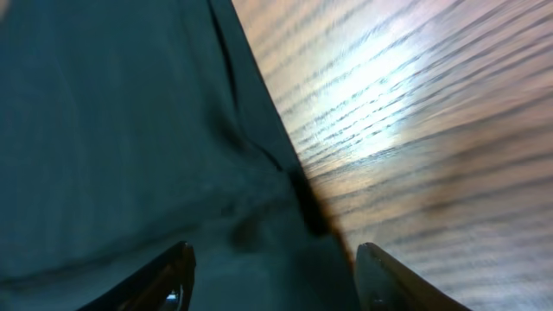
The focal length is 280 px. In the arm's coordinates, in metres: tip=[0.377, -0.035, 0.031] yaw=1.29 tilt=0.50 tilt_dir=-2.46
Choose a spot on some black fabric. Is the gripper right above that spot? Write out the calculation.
Black fabric: at (150, 163)
Spot straight below the gripper: (310, 216)
Gap right in the picture ≈ -0.104 m
Gap up in the picture ≈ 0.016 m
Picture right, in the arm's axes = (cos(yaw), sin(yaw)) = (cos(1.29), sin(1.29)) = (0.277, 0.961)
Picture up, in the arm's axes = (-sin(yaw), cos(yaw)) = (-0.961, 0.277)
Move = gap right * picture right + gap up * picture up = -0.104 * (0.277, 0.961) + 0.016 * (-0.961, 0.277) = (-0.044, -0.096) m
Goal = tip + move = (0.377, -0.035) + (-0.044, -0.096) = (0.333, -0.131) m
Length of the move = sqrt((-0.044)^2 + (-0.096)^2) = 0.106 m
Lined up (within 0.02 m)? 0.106 >= 0.02, so no
